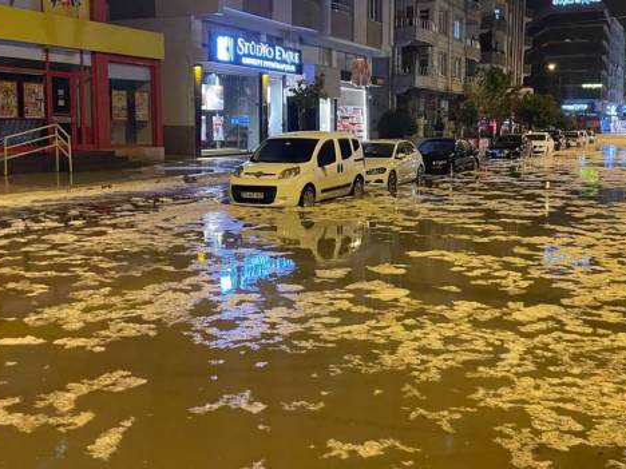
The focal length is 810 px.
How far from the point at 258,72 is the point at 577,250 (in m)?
31.4

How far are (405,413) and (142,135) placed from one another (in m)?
30.0

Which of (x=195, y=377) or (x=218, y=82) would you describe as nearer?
(x=195, y=377)

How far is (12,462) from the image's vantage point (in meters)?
4.86

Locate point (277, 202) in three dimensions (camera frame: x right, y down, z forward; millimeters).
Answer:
(-796, -727, 18343)

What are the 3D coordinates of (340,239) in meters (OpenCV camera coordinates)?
(0.47, 0.09, 13.83)

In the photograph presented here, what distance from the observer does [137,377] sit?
6438 mm

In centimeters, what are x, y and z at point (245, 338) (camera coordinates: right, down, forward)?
(-62, 97, 753)

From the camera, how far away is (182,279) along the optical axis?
10.3m

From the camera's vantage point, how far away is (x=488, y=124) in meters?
78.5

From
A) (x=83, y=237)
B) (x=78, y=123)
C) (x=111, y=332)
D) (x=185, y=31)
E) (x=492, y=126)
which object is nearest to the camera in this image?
(x=111, y=332)

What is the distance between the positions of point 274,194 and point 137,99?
17.3m

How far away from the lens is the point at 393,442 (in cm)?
510

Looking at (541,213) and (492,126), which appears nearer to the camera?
(541,213)

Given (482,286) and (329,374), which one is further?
(482,286)

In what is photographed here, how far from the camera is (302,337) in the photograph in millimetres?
7554

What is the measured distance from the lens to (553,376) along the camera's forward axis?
6405 mm

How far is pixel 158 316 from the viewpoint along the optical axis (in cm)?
842

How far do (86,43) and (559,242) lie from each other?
21.7m

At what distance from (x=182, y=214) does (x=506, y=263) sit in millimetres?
8323

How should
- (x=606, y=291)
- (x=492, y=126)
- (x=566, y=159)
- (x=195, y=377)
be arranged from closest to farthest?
(x=195, y=377) → (x=606, y=291) → (x=566, y=159) → (x=492, y=126)

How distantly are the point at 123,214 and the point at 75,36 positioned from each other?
14283mm

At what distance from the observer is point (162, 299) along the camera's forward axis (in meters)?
9.17
